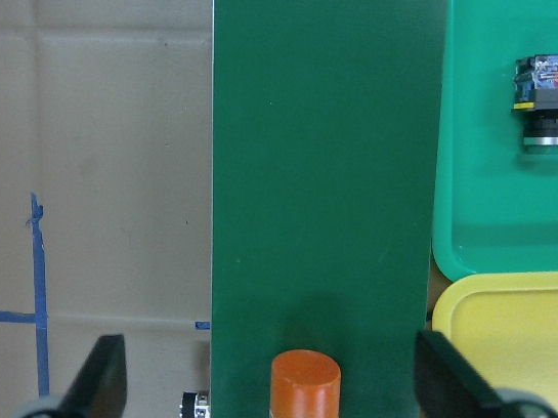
Where is the teal-green tray located at (495, 222) relative to the orange cylinder in the image, left or right?
A) right
B) left

A

In this photo, which way must the orange cylinder travel vertically to reach the teal-green tray located at (495, 222): up or down?
A) up
B) down

A

